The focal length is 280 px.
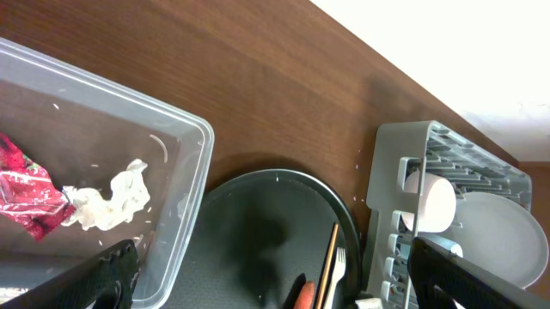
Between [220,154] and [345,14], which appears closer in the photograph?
[220,154]

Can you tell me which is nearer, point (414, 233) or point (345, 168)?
point (414, 233)

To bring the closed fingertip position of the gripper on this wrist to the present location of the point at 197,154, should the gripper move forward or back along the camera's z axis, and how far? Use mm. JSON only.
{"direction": "forward", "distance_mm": 192}

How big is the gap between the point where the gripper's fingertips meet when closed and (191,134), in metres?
0.235

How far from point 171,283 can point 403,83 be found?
580mm

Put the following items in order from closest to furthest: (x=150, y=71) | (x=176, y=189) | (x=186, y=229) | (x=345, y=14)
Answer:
(x=186, y=229), (x=176, y=189), (x=150, y=71), (x=345, y=14)

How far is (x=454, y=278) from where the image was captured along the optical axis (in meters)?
0.072

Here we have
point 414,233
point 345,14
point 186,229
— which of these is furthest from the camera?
point 345,14

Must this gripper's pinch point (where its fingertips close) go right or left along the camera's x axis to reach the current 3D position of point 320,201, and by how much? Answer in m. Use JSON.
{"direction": "right", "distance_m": 0.078}

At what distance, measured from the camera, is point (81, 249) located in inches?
11.74

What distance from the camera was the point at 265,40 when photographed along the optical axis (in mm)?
429

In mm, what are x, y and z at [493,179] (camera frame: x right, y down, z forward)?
(588, 67, 744)

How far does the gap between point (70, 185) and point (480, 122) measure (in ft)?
2.909

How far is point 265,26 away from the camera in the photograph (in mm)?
430

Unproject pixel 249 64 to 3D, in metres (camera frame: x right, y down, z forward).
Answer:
(-0.039, -0.134, 0.413)

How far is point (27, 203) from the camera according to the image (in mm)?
266

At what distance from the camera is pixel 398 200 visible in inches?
19.02

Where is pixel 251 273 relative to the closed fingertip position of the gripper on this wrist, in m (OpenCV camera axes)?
(-0.034, 0.138, 0.309)

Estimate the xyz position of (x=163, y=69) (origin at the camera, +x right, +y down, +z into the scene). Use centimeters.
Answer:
(-14.1, -10.8, 35.0)

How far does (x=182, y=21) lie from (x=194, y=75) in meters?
0.071

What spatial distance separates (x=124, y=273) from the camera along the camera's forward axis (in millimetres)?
87

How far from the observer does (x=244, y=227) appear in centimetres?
40.0

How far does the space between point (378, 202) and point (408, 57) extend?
29.8 centimetres

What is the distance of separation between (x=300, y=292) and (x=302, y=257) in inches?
2.20

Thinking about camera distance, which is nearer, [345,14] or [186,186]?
[186,186]

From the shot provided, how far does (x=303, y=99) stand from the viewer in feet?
1.523

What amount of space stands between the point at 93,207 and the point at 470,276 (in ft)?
1.070
